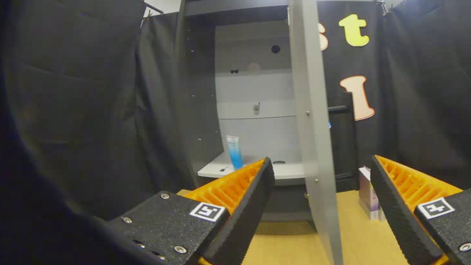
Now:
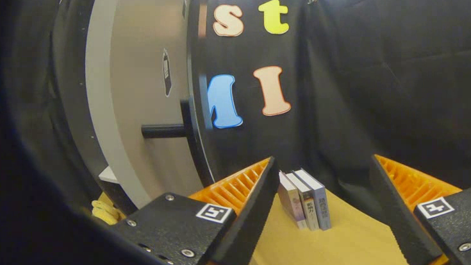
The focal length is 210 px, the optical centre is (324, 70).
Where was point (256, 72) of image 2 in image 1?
[343, 82]
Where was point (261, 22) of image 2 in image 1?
[343, 36]
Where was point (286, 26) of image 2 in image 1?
[366, 38]
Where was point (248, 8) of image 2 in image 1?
[329, 24]
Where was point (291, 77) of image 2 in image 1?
[374, 85]
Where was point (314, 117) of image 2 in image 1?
[398, 121]
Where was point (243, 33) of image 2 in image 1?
[328, 47]
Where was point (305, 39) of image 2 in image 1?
[385, 49]
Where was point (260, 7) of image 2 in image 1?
[340, 22]
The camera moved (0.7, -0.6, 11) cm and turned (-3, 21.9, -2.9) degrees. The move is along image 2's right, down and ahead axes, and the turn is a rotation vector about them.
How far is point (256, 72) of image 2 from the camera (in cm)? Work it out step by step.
Match in image 1: (343, 82)
Lens distortion: small
Corrected for the turn = (343, 82) rotated by (3, -21.9, 2.9) degrees = (261, 70)
Shift in x = 261 - 256 = 5 px, too small to triangulate
Depth by eye ~ 115.5 cm
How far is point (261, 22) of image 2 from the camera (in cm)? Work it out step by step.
Match in image 1: (343, 36)
Lens distortion: too large to triangulate
Depth by eye ~ 125.3 cm
